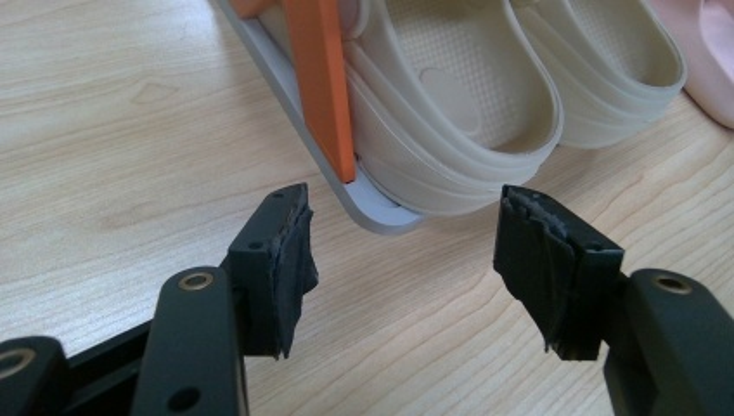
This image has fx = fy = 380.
The camera sees the orange post at (x=324, y=89) at a depth of 15.4 cm.
From pixel (x=471, y=155) to the beige slippers at (x=459, y=113) it is 4.2 cm.
Between the beige slippers at (x=459, y=113) and pixel (x=369, y=61), the more distant from the lens is the beige slippers at (x=459, y=113).
From where the picture was taken, pixel (x=627, y=30) is about 22.1 cm away.
The estimated depth of pixel (x=528, y=156) from the camera is 14.8 cm.
The estimated distance from pixel (x=369, y=61) to the orange post at (x=324, y=89) is 2.1 cm.
The distance from the camera to pixel (x=471, y=155) is 14.3 cm.
Pixel (x=21, y=200) appears at a camera distance of 14.7 cm.
